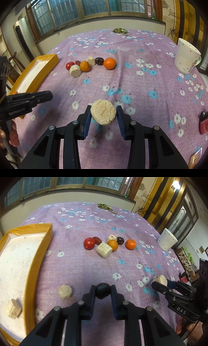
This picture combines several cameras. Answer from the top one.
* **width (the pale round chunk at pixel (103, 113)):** 3 centimetres.
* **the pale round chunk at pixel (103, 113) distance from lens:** 10 centimetres.
